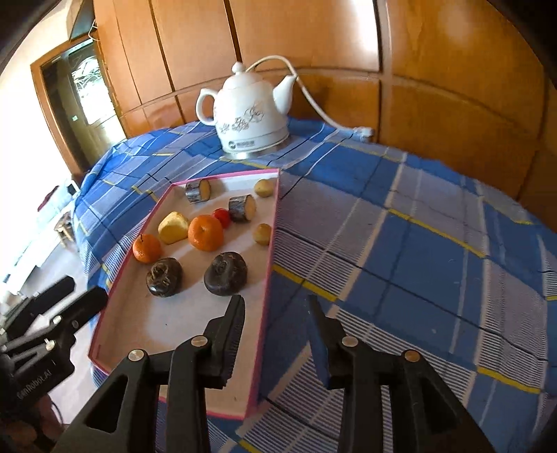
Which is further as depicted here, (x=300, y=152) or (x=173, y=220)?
(x=300, y=152)

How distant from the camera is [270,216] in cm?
27.3

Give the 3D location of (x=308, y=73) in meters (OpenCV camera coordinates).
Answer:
(0.081, -0.396, 0.380)

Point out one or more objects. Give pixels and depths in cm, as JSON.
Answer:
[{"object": "small red fruit", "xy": [222, 217], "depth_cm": 25.9}]

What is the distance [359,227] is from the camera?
24.9cm

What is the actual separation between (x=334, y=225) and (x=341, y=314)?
11.4 centimetres

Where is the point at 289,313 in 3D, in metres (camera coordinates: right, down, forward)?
(0.014, 0.065, 0.190)

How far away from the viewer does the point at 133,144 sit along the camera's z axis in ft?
2.29

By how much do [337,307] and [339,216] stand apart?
123 millimetres

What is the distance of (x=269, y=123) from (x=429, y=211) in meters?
0.32

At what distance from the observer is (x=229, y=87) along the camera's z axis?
0.33 m

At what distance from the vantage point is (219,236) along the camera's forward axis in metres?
0.24

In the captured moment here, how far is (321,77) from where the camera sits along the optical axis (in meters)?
0.37

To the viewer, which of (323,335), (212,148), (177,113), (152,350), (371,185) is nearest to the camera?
(323,335)

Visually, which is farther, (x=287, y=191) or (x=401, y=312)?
(x=287, y=191)

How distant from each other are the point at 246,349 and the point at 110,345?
0.555 ft

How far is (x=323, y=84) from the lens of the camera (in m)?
0.38

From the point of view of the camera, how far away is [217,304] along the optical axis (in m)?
0.20
